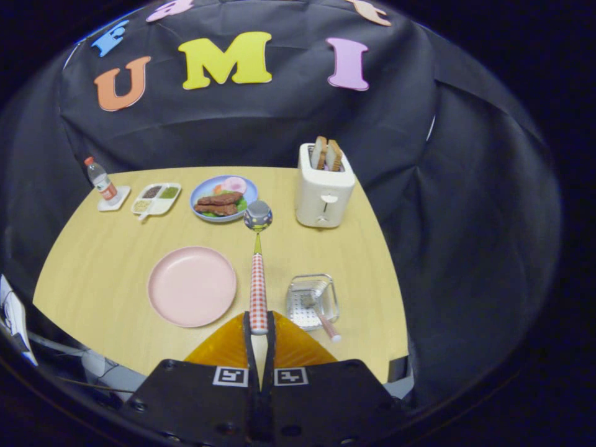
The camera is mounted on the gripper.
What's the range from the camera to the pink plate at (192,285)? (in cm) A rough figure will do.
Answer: The pink plate at (192,285) lies at roughly 36cm from the camera.
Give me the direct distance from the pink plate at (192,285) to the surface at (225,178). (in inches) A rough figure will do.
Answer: A straight line from the pink plate at (192,285) to the surface at (225,178) would be 16in long.
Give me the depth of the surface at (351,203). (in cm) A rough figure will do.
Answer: From where the picture was taken, the surface at (351,203) is about 64cm away.
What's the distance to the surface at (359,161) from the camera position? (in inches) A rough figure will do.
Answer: The distance between the lens and the surface at (359,161) is 34in.
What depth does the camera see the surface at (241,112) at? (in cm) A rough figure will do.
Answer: Seen from the camera, the surface at (241,112) lies at a depth of 64cm.
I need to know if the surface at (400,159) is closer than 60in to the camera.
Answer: yes
